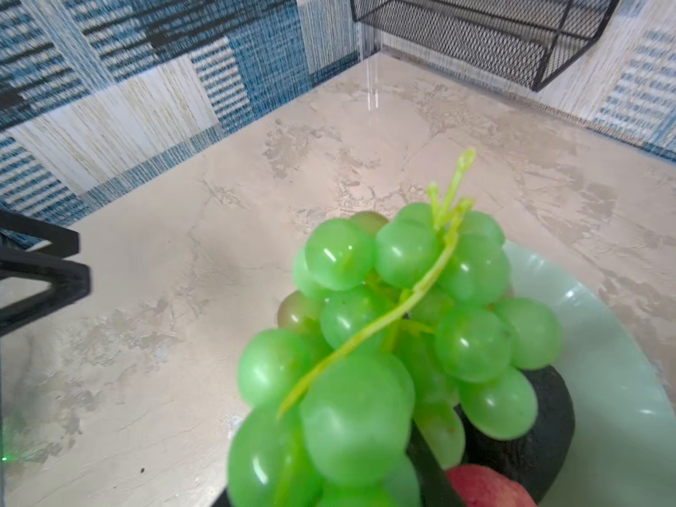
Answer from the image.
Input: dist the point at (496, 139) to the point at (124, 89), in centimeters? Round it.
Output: 54 centimeters
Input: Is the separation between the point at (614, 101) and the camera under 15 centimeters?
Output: no
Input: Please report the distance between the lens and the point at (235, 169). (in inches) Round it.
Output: 17 inches
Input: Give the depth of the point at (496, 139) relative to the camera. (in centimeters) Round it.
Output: 40 centimeters
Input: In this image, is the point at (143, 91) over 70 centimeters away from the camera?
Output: no
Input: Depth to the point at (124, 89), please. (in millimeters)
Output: 421 millimeters
